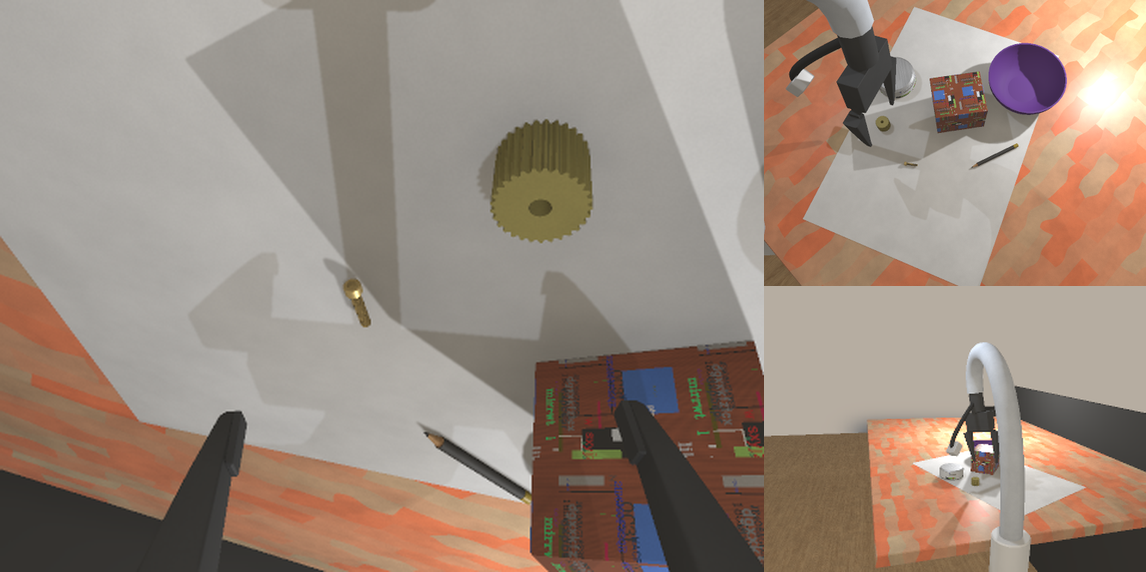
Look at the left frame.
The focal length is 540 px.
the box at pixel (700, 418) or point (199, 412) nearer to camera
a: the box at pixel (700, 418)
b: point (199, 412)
a
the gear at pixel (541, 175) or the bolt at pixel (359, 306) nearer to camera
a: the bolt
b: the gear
b
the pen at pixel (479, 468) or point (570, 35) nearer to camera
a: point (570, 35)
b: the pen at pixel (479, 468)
a
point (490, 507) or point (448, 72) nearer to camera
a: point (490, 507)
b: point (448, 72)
b
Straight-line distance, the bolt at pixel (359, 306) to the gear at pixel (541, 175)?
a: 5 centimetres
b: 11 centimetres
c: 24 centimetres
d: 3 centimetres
b
